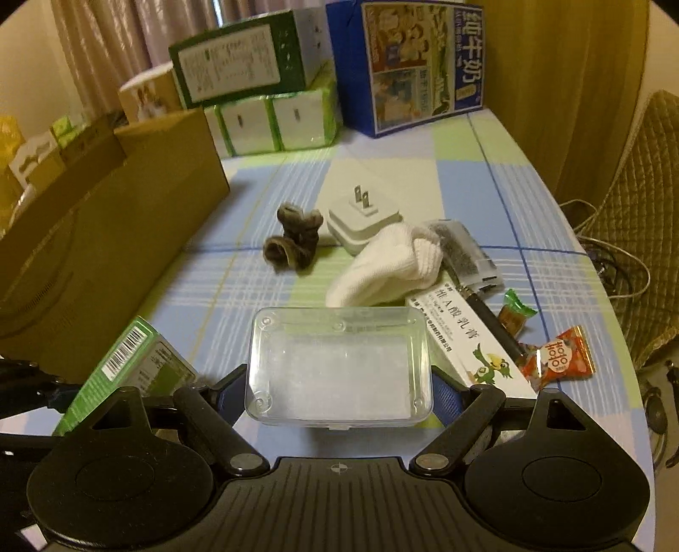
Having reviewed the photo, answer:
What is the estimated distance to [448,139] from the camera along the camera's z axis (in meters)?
0.437

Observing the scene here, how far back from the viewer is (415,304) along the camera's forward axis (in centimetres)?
22.6

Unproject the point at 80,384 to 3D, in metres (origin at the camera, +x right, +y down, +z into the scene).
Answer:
(-0.253, 0.089, 0.223)

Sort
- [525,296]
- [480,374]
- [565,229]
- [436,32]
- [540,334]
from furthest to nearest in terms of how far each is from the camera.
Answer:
1. [436,32]
2. [565,229]
3. [525,296]
4. [540,334]
5. [480,374]

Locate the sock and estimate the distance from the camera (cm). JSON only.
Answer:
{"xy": [381, 267], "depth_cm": 21.3}

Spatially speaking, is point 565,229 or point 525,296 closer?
point 525,296

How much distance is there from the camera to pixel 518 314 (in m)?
0.214

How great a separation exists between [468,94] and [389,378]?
58.2cm

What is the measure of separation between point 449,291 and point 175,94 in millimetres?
522

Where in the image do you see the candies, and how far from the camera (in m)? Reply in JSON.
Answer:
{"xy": [556, 357], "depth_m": 0.190}

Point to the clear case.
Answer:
(339, 365)

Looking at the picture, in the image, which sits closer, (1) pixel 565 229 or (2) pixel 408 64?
(1) pixel 565 229

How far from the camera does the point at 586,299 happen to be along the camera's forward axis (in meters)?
0.235

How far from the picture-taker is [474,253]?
25.6 cm

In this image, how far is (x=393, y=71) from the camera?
380 mm

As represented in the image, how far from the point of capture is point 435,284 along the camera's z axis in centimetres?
23.7

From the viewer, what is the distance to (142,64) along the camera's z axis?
3.392 feet

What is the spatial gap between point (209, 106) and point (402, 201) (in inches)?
13.23

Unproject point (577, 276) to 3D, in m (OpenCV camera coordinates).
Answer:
(0.240, -0.017, 0.253)

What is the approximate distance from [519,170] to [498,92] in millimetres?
310
